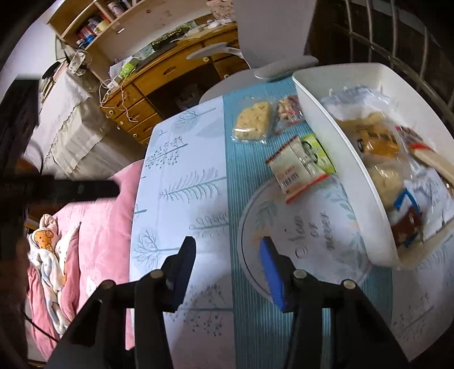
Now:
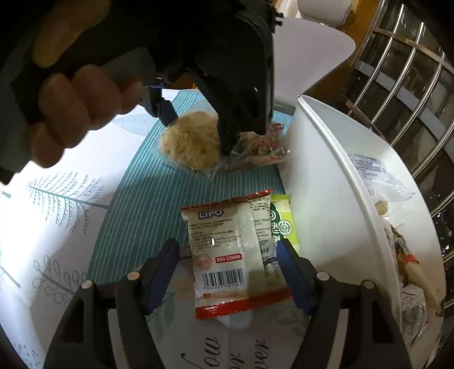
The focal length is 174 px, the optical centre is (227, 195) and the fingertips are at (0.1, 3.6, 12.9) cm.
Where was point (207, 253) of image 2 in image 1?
[281, 172]
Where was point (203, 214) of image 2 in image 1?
[274, 159]
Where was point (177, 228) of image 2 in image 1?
[265, 170]
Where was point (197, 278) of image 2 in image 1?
[281, 186]
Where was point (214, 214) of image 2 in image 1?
[278, 156]
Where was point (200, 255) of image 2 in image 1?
[278, 174]
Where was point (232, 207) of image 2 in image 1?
[283, 150]
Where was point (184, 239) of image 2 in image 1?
[270, 173]
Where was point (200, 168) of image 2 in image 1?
[263, 137]
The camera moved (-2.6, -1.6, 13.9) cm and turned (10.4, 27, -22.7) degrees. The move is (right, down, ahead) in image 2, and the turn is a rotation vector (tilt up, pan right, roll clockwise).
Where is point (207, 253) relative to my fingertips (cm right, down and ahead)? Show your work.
Match in image 1: (281, 172)
Lens distortion: too large to triangulate
Depth by eye ≈ 11.5 cm
Right of the camera ≈ -1.4 cm
Down from the camera ≈ 4.0 cm
Offset = (right, down, depth) - fingertips = (-1.4, 4.0, 11.5) - (0.1, 3.6, 12.9) = (-1.5, 0.4, -1.4) cm
Would the fingertips close on that exact spot? yes
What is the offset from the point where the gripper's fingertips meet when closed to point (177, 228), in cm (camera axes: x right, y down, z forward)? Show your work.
Match in image 1: (265, 170)
Lens distortion: small
Corrected for the turn = (265, 170) rotated by (-10.4, -27, 22.7) degrees = (184, 202)
Disparity in y = 202 - 228 = -26 px
Pixels from centre = 202 - 195 = 7 px
Depth = (focal length × move down - pixels from centre × move ahead) / disparity = (174 × (-1.6) - 7 × 13.9) / (-26) = (-278.4 - 97.3) / (-26) = -375.7 / (-26) = 14.4 cm
Right of the camera ≈ -4.3 cm
Down from the camera ≈ 2.9 cm
Offset = (right, down, depth) - fingertips = (-4.3, 2.9, 14.4) - (0.1, 3.6, 12.9) = (-4.4, -0.7, 1.5) cm
Would the fingertips close on that exact spot? no
